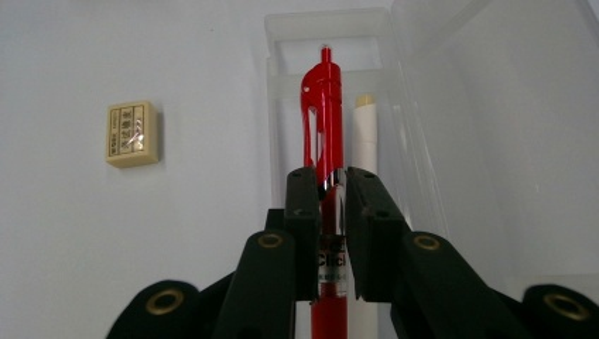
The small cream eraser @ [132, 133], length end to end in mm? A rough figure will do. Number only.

34

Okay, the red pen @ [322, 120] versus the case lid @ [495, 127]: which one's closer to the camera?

red pen

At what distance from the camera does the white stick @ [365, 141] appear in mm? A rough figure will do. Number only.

158

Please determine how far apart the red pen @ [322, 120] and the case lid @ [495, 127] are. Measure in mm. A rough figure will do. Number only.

129

